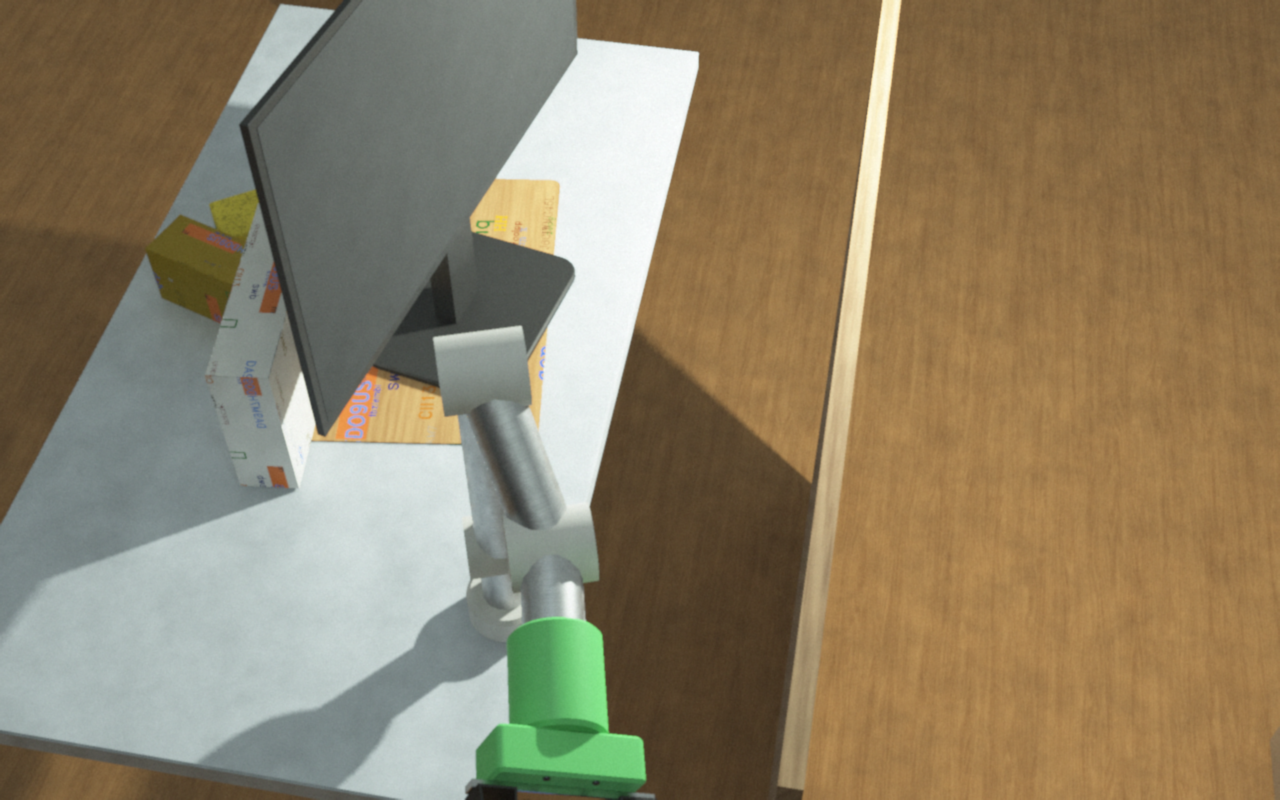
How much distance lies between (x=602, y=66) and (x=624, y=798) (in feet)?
3.917

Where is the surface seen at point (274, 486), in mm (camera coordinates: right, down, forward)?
(-366, 87, 1560)

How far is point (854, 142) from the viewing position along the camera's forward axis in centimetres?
327.0

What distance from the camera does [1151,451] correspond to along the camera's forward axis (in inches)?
108.34

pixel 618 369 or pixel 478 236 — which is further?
pixel 478 236

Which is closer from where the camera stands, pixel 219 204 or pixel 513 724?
pixel 513 724

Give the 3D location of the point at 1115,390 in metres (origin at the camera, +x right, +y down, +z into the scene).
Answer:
(0.866, -0.017, 2.841)

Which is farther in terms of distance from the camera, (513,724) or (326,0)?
(326,0)

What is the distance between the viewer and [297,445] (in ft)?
5.068

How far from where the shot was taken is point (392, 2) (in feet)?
4.276

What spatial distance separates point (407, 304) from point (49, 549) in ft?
1.382

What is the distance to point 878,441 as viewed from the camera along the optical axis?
2.765 metres

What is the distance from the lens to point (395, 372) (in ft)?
5.415

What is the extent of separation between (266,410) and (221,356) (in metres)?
0.065

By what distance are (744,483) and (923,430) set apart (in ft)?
1.132

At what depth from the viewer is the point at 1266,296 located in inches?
117.75

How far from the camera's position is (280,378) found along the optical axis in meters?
1.470
